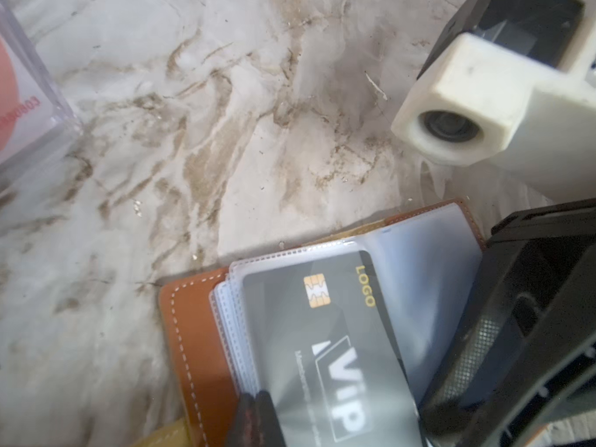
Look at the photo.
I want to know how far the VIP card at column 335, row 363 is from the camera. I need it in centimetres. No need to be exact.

The VIP card at column 335, row 363 sits about 10 cm away.

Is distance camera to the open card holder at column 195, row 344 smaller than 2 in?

no

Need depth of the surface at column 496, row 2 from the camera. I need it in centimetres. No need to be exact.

Close to 10 cm.

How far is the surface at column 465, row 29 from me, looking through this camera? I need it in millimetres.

Close to 102 mm.

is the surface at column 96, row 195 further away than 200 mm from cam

no

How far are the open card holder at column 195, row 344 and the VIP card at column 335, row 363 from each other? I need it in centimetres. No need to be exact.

~5 cm

